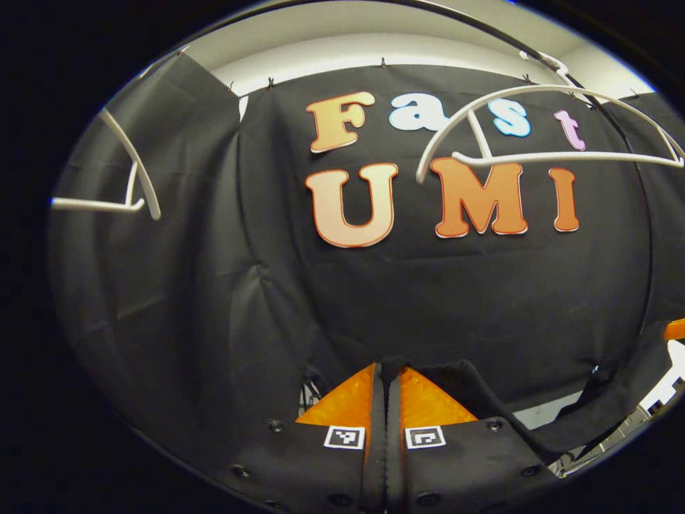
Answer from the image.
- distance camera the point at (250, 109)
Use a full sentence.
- From where the picture was taken, the point at (250, 109) is about 816 millimetres away.
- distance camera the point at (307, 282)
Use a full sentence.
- From where the picture was taken, the point at (307, 282) is about 868 millimetres away.
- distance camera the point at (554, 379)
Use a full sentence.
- From where the picture was taken, the point at (554, 379) is about 553 millimetres away.
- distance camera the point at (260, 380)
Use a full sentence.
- From where the picture was taken, the point at (260, 380) is about 683 millimetres away.
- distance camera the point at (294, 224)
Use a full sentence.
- From where the picture was taken, the point at (294, 224) is about 847 millimetres away.
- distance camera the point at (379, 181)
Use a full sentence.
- From where the picture was taken, the point at (379, 181) is about 709 millimetres away.
